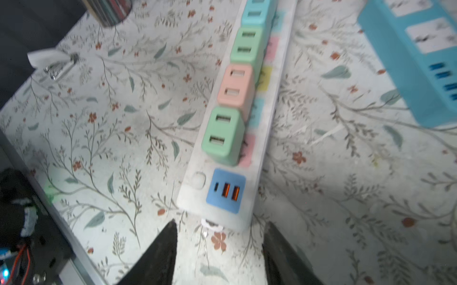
Query: Horizontally, does moving the gripper right lead toward the white power strip located at 202,166?
Result: Nope.
Query: which way does the green USB charger located at 224,133 move in the image to get to the light blue plug block located at 403,55, up or down?
Result: up
Query: Toward which side of the frame must the white power strip located at 202,166 be moved to get to the light blue plug block located at 403,55? Say left or right.
Result: right
Query: Relative to the gripper, is the pink charger located at 235,95 on the right or the left in this photo?
Result: right
Query: From what you can see on screen, is the pink charger located at 235,95 up or down from the white power strip located at 202,166?
Result: up
Query: Moving the light blue plug block located at 403,55 toward the green USB charger located at 224,133: is that a move to the left or to the right in this view?
Result: left
Query: If the gripper travels 4 centimetres the way it's pointing, do its fingertips pass the point level with the pink charger located at 235,95?
Result: Nope.
